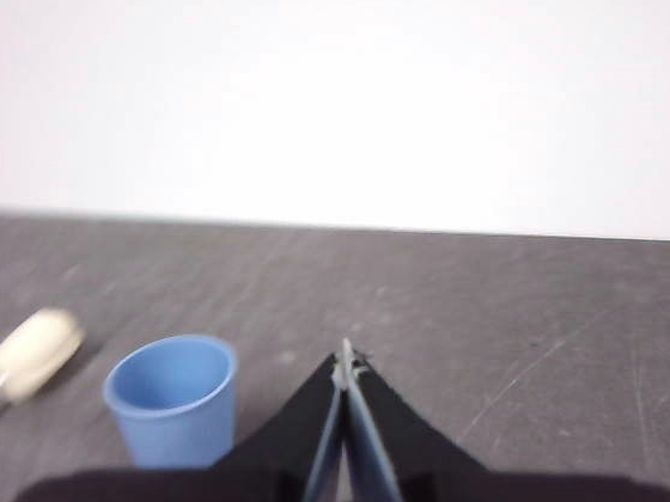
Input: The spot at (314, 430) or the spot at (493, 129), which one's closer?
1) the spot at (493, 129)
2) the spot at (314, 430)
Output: 2
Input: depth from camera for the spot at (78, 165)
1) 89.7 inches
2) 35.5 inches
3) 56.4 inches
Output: 2
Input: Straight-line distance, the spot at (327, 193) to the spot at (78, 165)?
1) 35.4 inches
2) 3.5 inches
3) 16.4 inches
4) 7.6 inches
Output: 3
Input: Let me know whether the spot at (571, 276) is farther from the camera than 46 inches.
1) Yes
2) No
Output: 2
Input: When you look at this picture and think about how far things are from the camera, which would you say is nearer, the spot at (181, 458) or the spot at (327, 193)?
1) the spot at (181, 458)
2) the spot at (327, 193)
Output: 1
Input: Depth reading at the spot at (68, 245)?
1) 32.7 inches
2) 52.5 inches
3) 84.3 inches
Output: 1
